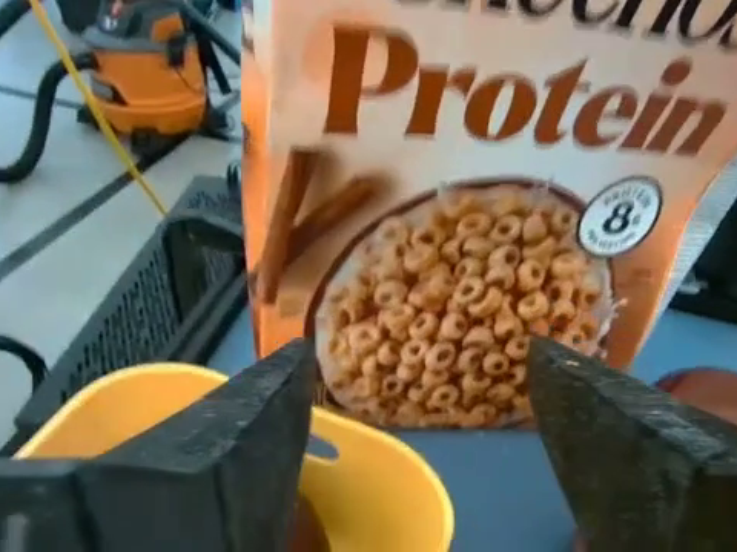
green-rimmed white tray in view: False
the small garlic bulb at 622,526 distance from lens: Not visible
tray pixel: 122,407
